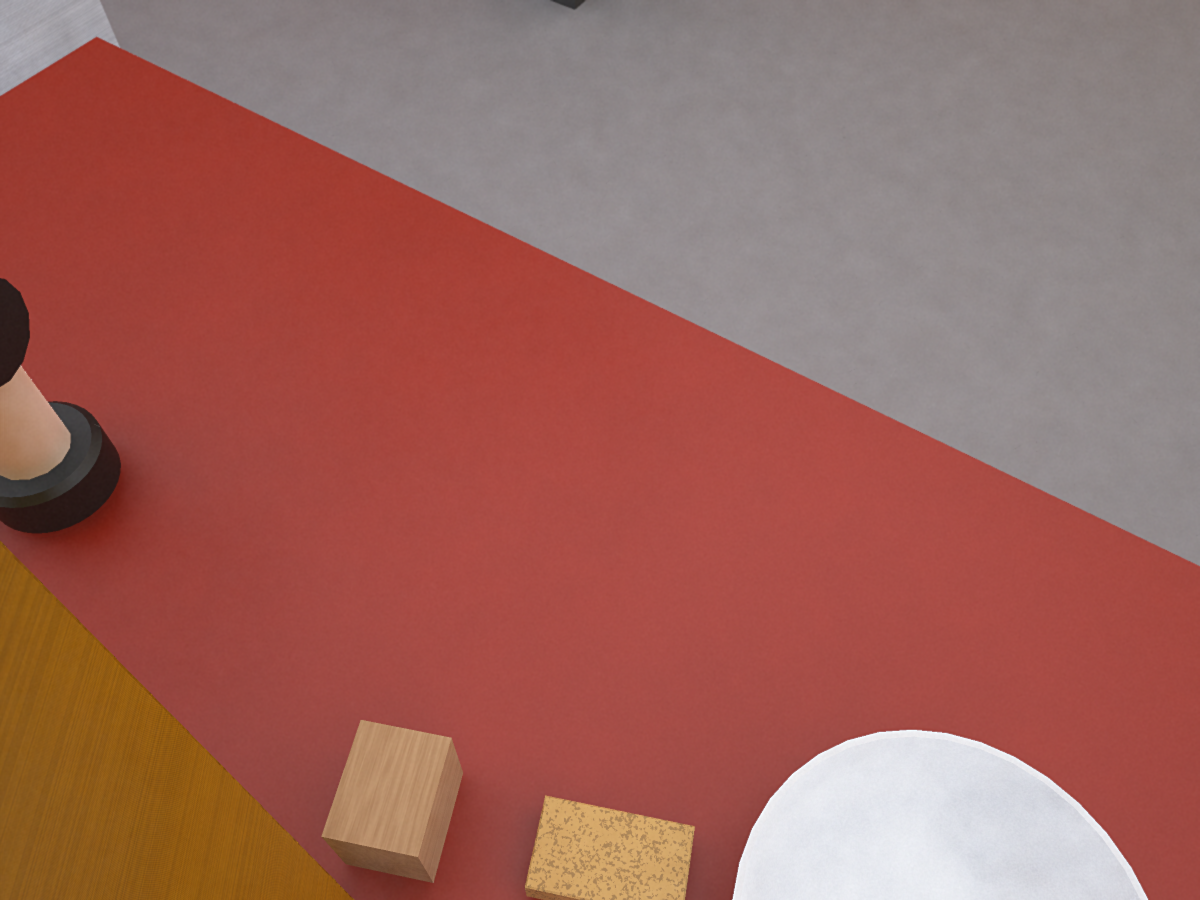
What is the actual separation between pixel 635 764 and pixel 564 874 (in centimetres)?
6.6

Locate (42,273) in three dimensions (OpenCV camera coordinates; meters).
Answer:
(-0.369, -0.117, 0.654)

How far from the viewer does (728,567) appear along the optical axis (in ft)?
1.766

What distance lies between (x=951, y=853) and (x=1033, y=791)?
0.050 metres

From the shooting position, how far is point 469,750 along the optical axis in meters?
0.479

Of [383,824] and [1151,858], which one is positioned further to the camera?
[1151,858]

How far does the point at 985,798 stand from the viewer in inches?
17.31

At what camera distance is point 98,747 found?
0.190 metres

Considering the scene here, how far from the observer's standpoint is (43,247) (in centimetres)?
66.8

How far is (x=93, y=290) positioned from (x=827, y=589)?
1.643 feet

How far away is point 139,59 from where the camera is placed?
78.8 centimetres

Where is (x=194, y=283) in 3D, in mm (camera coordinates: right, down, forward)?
(-267, -110, 651)

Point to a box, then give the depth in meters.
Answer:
[607, 855], 0.434 meters

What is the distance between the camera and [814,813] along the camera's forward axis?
0.438 metres

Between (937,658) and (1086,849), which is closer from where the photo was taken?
(1086,849)

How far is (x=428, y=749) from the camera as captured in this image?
0.428 meters

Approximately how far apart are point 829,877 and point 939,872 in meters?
0.051

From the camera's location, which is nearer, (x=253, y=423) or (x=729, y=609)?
(x=729, y=609)
